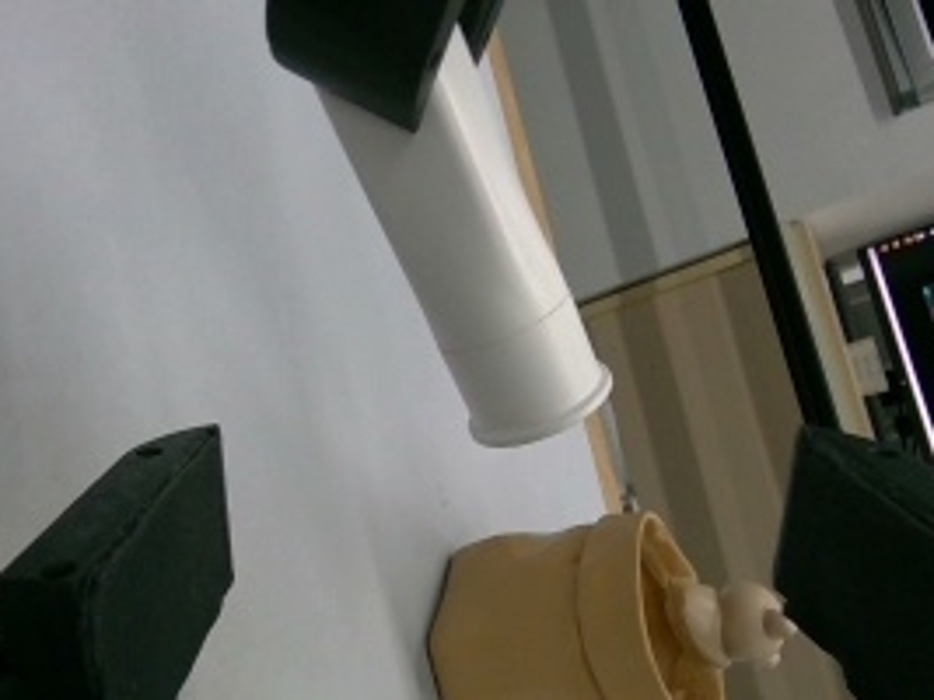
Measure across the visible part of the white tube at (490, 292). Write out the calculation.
True size ≈ 5.1 cm
Endpoints: (419, 130), (551, 432)
Apparent size = √((551 - 419)² + (432 - 130)²) = 330 px
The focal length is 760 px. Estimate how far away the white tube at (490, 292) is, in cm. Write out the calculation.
Distance = focal length × true size / apparent size = 760 × 5.1 / 330 = 11.7 cm
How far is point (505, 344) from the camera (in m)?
0.120
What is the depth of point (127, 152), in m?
0.200
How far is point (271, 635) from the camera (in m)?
0.197
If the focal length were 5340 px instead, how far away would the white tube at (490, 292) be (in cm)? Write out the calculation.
Distance = focal length × true size / apparent size = 5340 × 5.1 / 330 = 82.5 cm
